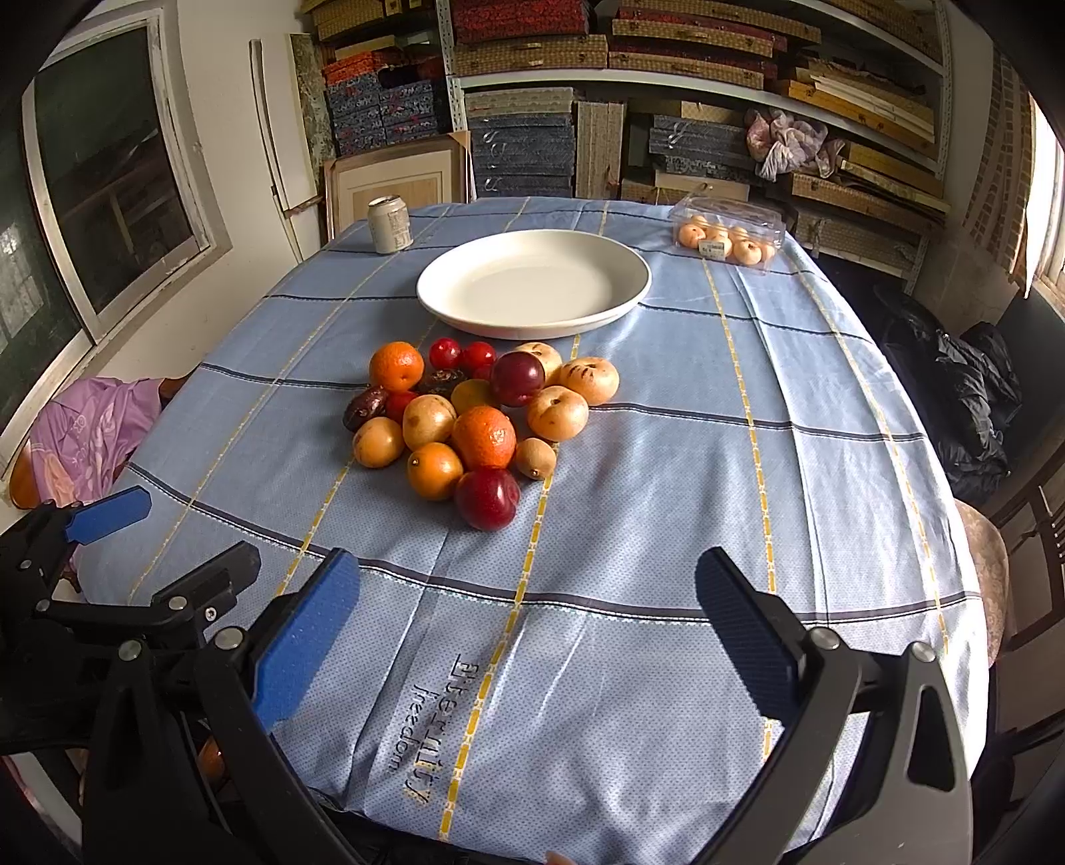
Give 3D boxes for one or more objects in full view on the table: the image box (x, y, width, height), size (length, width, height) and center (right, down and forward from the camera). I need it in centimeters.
1. red cherry: [454, 468, 66, 63]; [3.7, 3.2, 3.1]; [-2.8, 4.5, 25.1] cm
2. orange citrus fruit: [407, 442, 56, 59]; [3.2, 2.9, 3.4]; [-6.3, 3.1, 26.4] cm
3. yellow round pear: [558, 357, 62, 48]; [3.9, 3.9, 3.2]; [4.7, -3.8, 32.0] cm

